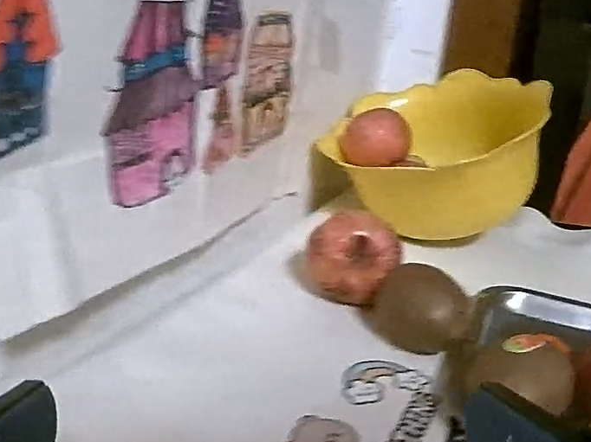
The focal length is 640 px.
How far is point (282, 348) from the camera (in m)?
0.375
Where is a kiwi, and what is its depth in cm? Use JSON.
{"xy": [421, 312], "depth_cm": 37.3}
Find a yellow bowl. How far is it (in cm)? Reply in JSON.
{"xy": [474, 125], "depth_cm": 62.6}
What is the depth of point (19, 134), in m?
0.259
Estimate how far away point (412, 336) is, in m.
0.375
